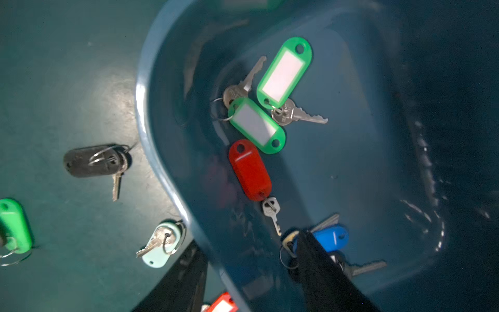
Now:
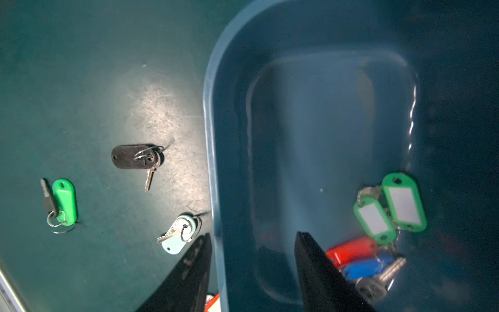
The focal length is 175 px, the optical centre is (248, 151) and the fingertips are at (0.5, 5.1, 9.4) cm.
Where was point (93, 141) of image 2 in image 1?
[37, 147]
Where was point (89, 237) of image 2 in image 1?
[51, 262]
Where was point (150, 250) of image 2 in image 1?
[130, 266]
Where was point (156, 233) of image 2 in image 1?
[134, 247]
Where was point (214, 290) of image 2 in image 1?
[210, 298]
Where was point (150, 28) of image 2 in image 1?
out of view
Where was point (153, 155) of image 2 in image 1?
[117, 157]
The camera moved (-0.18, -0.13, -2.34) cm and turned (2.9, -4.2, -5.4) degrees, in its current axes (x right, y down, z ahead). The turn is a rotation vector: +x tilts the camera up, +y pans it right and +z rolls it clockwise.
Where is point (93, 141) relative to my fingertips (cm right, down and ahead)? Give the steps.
Match in image 1: (37, 147)
Lens distortion: small
With the camera's turn undone = (37, 147) rotated by (-2.9, 4.2, 5.4) degrees = (67, 138)
Shift in x = 67 - 93 = -26 px
Pixels from centre = 67 - 248 = -181 px
Depth = (focal length * move right - pixels from centre * move ahead) / shift = (175 * (-0.18) - (-181) * (-2.34)) / (-26) = (-31.5 - 423.54) / (-26) = -455.04 / (-26) = 17.5 cm
Right of the camera = (x - centre x) * depth / focal length = (93 - 248) * 17.5 / 175 = -15.5 cm
Down from the camera = (y - centre y) * depth / focal length = (141 - 151) * 17.5 / 175 = -1.0 cm
Offset = (right, down, depth) - fingertips = (-15.5, -1.0, 17.5) - (0.5, 5.1, 9.4) = (-16.0, -6.1, 8.1) cm
Between the fingers? no
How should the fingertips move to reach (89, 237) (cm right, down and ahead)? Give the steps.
Match in image 1: (51, 262)
Lens distortion: small
With the camera's turn undone = (51, 262) rotated by (-2.9, 4.2, 5.4) degrees = (64, 248)
Shift in x = 64 - 89 = -25 px
Pixels from centre = 64 - 248 = -184 px
Depth = (focal length * move right - pixels from centre * move ahead) / shift = (175 * (-0.18) - (-184) * (-2.34)) / (-25) = (-31.5 - 430.56) / (-25) = -462.06 / (-25) = 18.5 cm
Right of the camera: about -16.9 cm
Down from the camera: about 8.5 cm
Offset = (right, down, depth) - fingertips = (-16.9, 8.5, 18.5) - (0.5, 5.1, 9.4) = (-17.4, 3.4, 9.1) cm
Between the fingers? no
